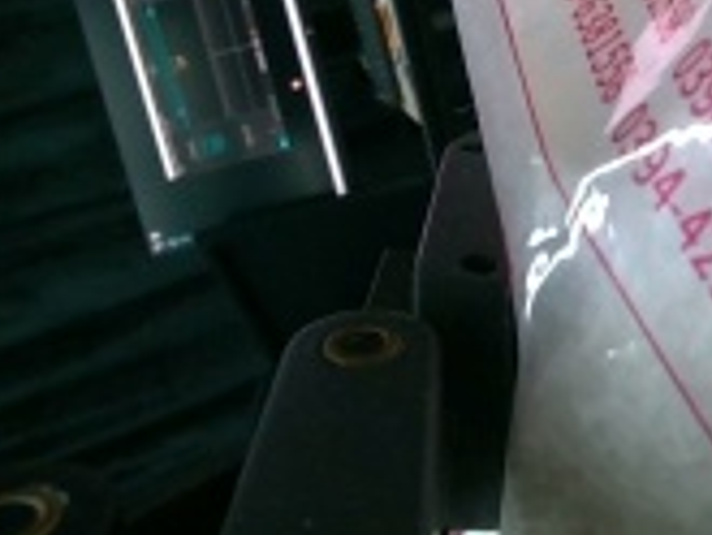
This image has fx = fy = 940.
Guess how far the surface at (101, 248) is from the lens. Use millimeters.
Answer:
Roughly 2242 millimeters from the viewpoint.
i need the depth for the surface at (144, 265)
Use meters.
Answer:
Maybe 2.243 meters.
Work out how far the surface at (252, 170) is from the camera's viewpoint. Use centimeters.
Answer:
I'd say 178.1 centimeters.
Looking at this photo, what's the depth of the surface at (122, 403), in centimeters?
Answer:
234.0 centimeters from the camera.
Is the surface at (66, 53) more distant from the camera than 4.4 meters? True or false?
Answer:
false
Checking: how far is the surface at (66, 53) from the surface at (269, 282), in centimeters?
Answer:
Somewhere around 72.3 centimeters.
